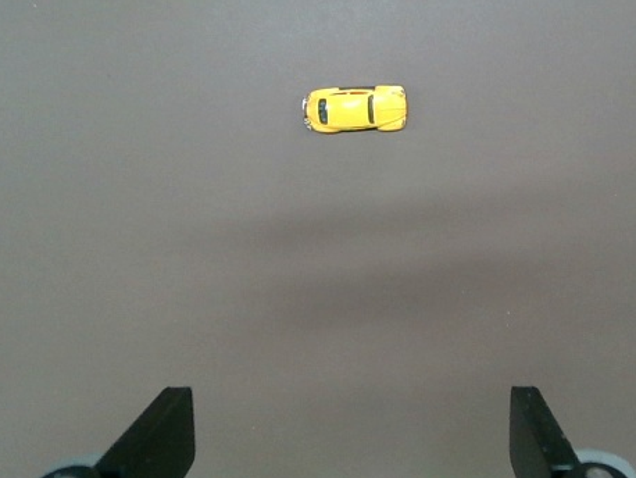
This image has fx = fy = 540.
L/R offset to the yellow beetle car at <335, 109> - 5 cm left
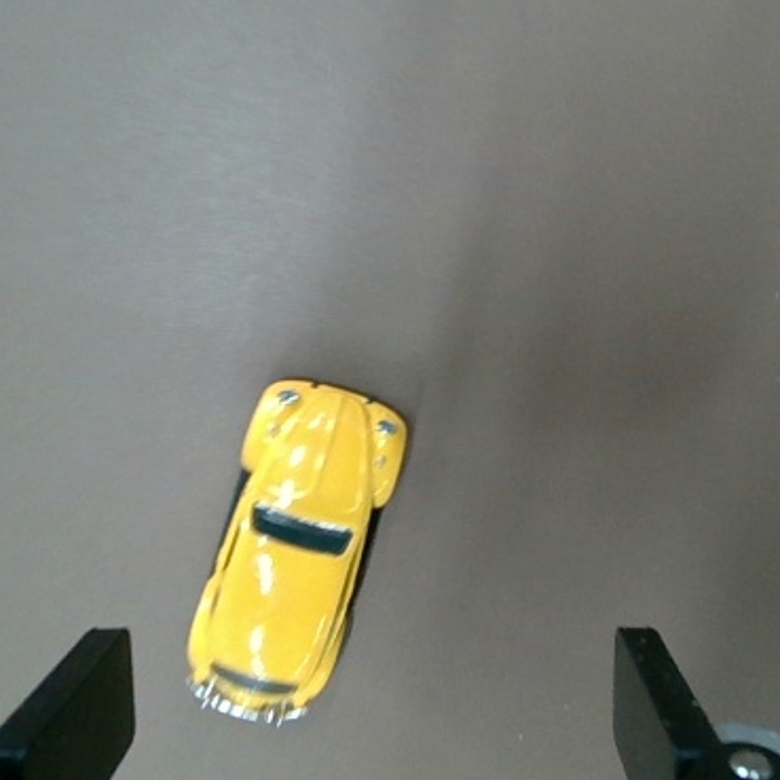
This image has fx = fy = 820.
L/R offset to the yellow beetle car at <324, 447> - 2 cm left
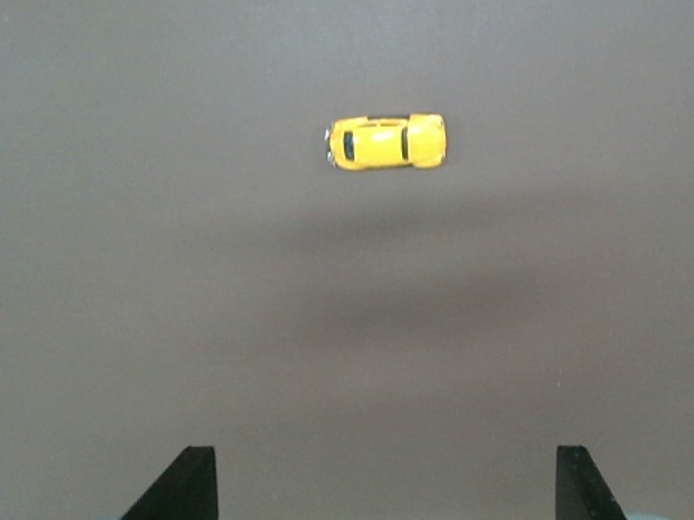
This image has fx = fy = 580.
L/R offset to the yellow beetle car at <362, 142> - 4 cm left
